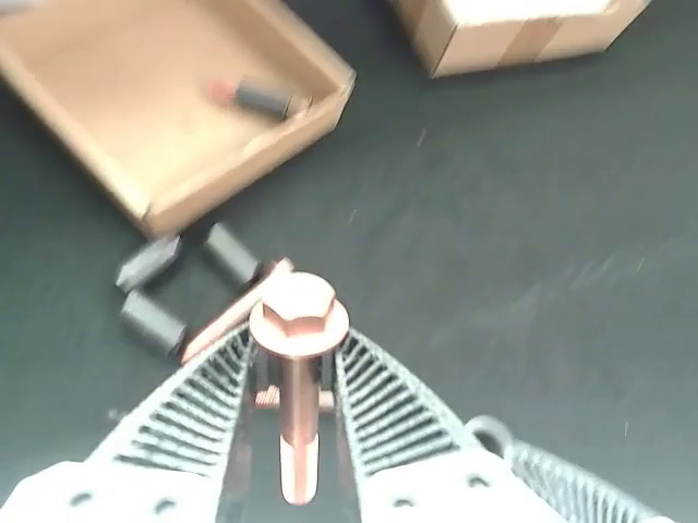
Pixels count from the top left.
distance camera the spot at pixel (515, 243)
I need it in centimeters. Digits only.
33
Measure how far the spot at pixel (266, 159) and the spot at pixel (515, 243) are from each other. I need it in centimeters. Digits only.
17
the depth at the spot at pixel (247, 165) (centimeters)? Digits only.
28
What's the distance between the spot at pixel (247, 165) and the spot at pixel (134, 289) (centimeters)? Digits only.
9
Determine the distance from the spot at pixel (70, 75) to the spot at pixel (434, 214). I need it in centimeters. Digits only.
23
Can you tell how far the spot at pixel (225, 189) is from the camera (centimeters)? Digits only.
28
